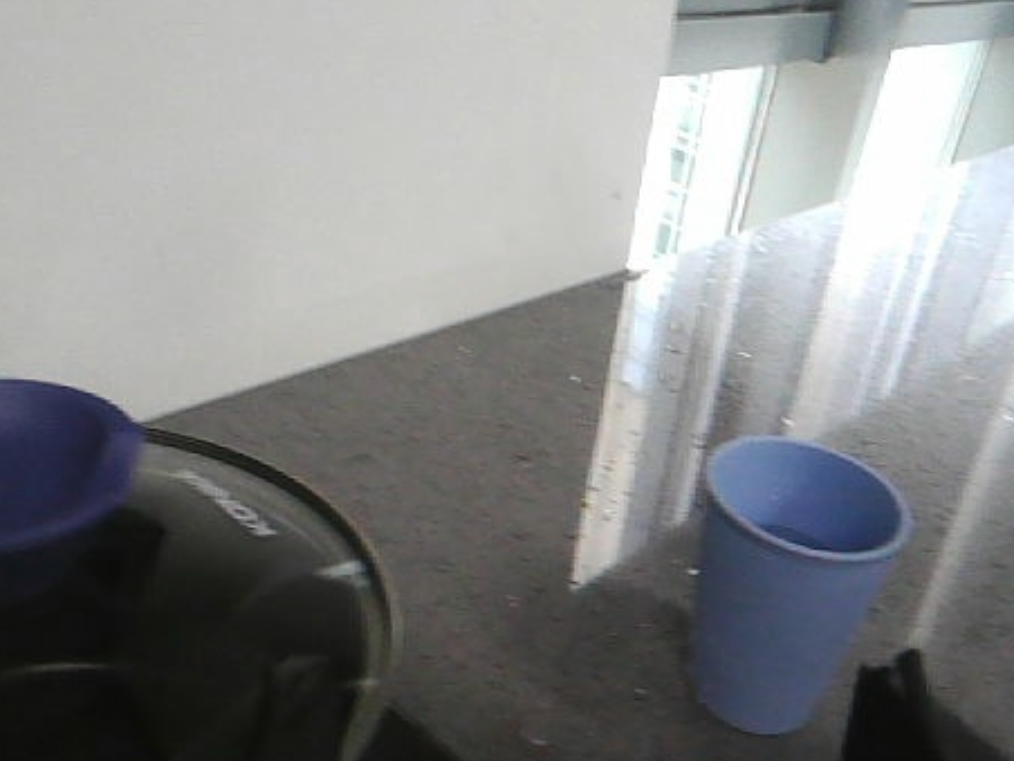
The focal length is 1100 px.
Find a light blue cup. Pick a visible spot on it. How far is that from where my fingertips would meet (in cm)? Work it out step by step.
Where the fingertips would meet: at (596, 738), depth ≈ 11.6 cm
Light blue cup: at (806, 526), depth ≈ 48.6 cm
Ahead = object depth - fingertip depth = 48.6 - 11.6 = 37.0 cm
Right of the fingertips ≈ 9.1 cm
Down from the fingertips ≈ 1.2 cm
Total distance = √(ahead² + right² + down²) = √(37.0² + 9.1² + 1.2²) = 38.1 cm
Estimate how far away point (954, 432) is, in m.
0.740
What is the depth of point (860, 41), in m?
1.638
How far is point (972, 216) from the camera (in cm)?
115.9
